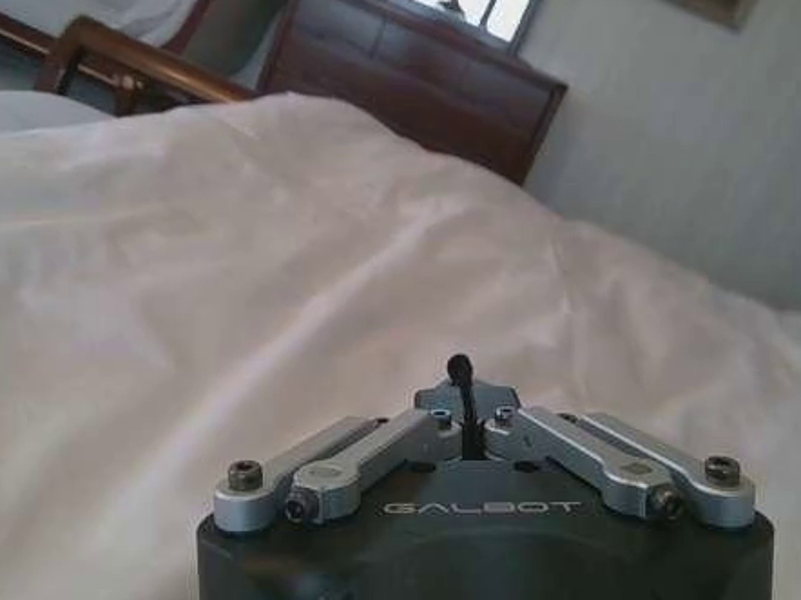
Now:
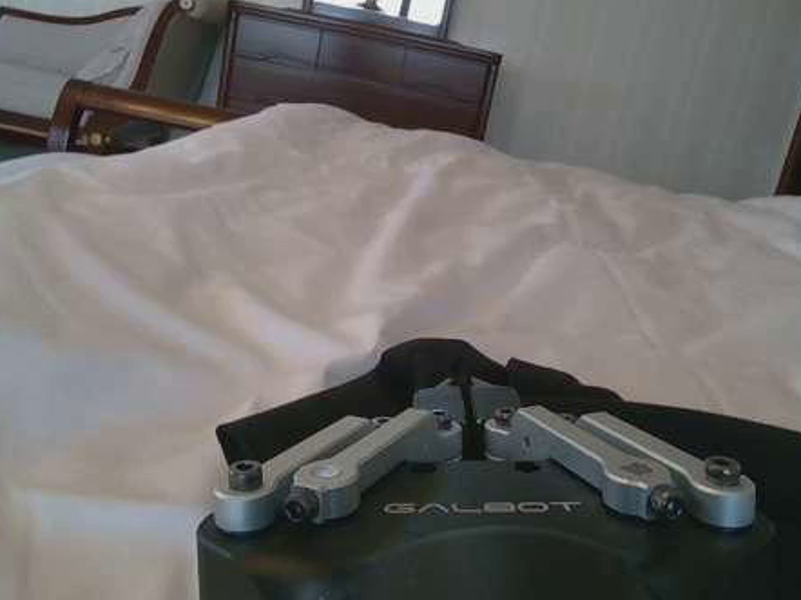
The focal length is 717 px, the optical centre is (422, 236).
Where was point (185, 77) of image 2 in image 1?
[237, 37]
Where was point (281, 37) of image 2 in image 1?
[342, 17]
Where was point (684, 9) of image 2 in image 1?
[775, 79]
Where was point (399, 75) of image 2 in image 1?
[456, 83]
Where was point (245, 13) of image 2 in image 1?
out of view
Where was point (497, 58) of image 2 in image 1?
[562, 88]
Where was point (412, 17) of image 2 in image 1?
[489, 25]
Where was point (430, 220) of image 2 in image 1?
[371, 317]
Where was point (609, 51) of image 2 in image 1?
[685, 106]
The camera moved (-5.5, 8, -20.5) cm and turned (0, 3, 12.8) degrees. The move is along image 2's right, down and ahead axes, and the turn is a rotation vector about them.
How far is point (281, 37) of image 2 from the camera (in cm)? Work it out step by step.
Same point in image 1: (342, 17)
Lens distortion: small
Without the rotation = (342, 17) rotated by (0, -3, -12.8) degrees = (257, 43)
Disparity in x = 257 - 281 = -24 px
Pixels from centre = 257 - 422 = -165 px
Depth = (focal length * move right - pixels from centre * move ahead) / disparity = (717 * (-5.5) - (-165) * (-20.5)) / (-24) = (-3943.5 - 3382.5) / (-24) = -7326 / (-24) = 305.2 cm
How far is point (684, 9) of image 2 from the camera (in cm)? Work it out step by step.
Same point in image 1: (775, 79)
Lens distortion: small
Without the rotation = (775, 79) rotated by (0, -3, -12.8) degrees = (688, 14)
Disparity in y = 14 - 9 = 5 px, too small to triangulate
Depth by eye ≈ 345.2 cm
